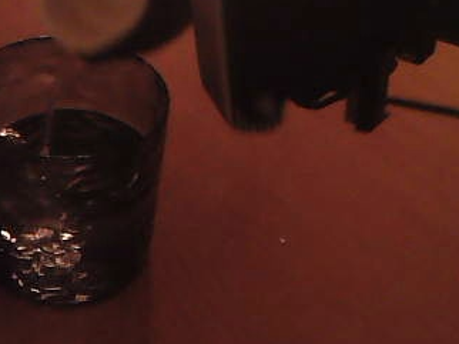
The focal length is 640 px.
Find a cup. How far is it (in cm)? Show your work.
Location: (57, 137)
Edges: (5, 283), (41, 38)
Span in pixels = sqrt((41 - 5)^2 + (283 - 38)^2) = 248 px
Physical span ≈ 10.6 cm
Depth = focal length * physical span / span in pixels = 640 * 10.6 / 248 = 27.4 cm
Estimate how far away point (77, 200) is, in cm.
24.2
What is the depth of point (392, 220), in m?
0.373
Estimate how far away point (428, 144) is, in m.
0.431
